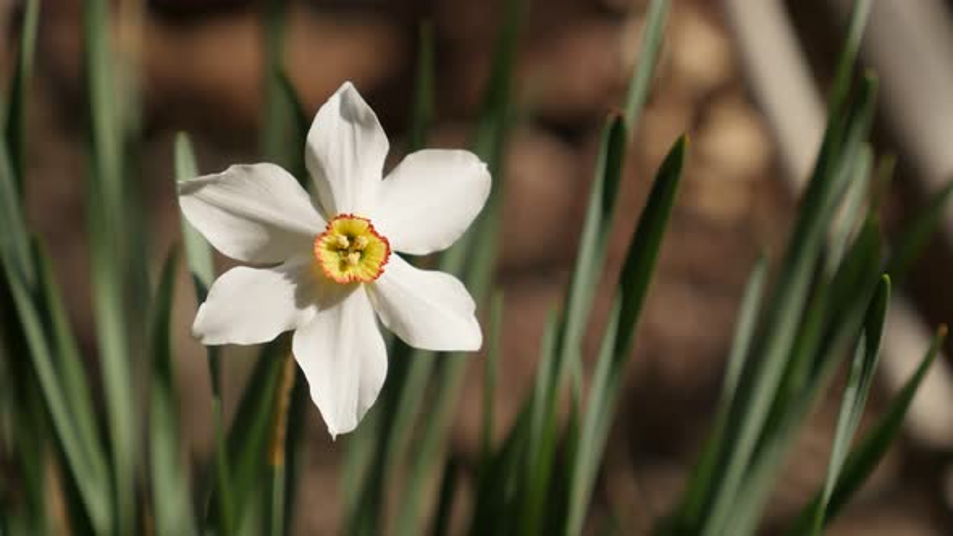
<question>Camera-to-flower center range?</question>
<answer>29.3 cm</answer>
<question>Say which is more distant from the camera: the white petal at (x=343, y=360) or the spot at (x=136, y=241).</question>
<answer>the spot at (x=136, y=241)</answer>
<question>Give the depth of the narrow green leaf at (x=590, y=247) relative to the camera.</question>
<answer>33.7 cm</answer>
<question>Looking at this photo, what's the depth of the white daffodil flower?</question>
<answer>29.4 cm</answer>
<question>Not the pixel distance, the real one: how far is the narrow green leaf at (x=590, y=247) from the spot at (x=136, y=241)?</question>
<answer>13.9 cm</answer>
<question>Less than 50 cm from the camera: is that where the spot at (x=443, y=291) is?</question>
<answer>yep</answer>
